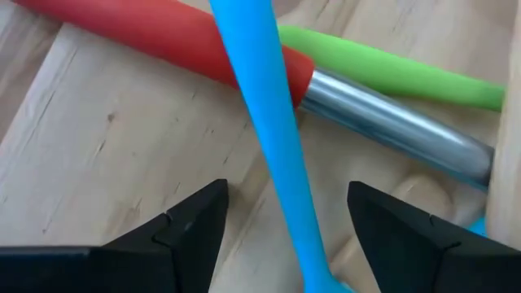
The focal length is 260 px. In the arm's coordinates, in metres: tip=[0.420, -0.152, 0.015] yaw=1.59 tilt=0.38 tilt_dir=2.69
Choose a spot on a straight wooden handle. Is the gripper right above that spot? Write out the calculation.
Straight wooden handle: pixel (503, 204)
Where the gripper would land: (286, 194)
Gap right in the image ≈ 0.076 m
Gap up in the image ≈ -0.002 m
Image right, in the arm's axes = (cos(yaw), sin(yaw)) = (cos(1.59), sin(1.59)) = (-0.019, 1.000)
Image up, in the arm's axes = (-sin(yaw), cos(yaw)) = (-1.000, -0.019)
Move = gap right * image right + gap up * image up = 0.076 * (-0.019, 1.000) + (-0.002) * (-1.000, -0.019) = (0.001, 0.076) m
Goal = tip + move = (0.420, -0.152) + (0.001, 0.076) = (0.421, -0.076) m
Length of the move = sqrt(0.001^2 + 0.076^2) = 0.076 m
Lined up (within 0.02 m)? 0.076 >= 0.02, so no
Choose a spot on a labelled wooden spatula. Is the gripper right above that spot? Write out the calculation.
Labelled wooden spatula: pixel (418, 190)
Where the gripper would land: (286, 194)
Gap right in the image ≈ 0.060 m
Gap up in the image ≈ 0.000 m
Image right, in the arm's axes = (cos(yaw), sin(yaw)) = (cos(1.59), sin(1.59)) = (-0.019, 1.000)
Image up, in the arm's axes = (-sin(yaw), cos(yaw)) = (-1.000, -0.019)
Move = gap right * image right + gap up * image up = 0.060 * (-0.019, 1.000) + 0.000 * (-1.000, -0.019) = (-0.001, 0.060) m
Goal = tip + move = (0.420, -0.152) + (-0.001, 0.060) = (0.419, -0.092) m
Length of the move = sqrt((-0.001)^2 + 0.060^2) = 0.060 m
Lined up (within 0.02 m)? 0.060 >= 0.02, so no
